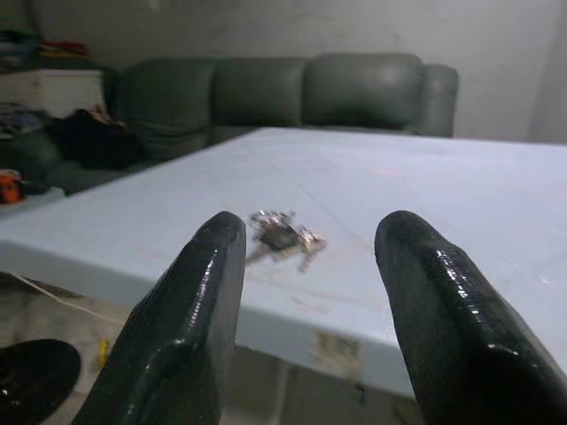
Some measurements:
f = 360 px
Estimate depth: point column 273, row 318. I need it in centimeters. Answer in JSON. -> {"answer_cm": 24.4}
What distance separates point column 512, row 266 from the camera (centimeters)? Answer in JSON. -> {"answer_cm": 31.2}
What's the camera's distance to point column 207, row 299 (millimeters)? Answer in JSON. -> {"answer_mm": 62}
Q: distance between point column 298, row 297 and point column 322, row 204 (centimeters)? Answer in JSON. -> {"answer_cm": 20.1}
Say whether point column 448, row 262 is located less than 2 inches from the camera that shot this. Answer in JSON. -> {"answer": false}
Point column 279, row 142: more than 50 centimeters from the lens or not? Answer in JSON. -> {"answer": true}
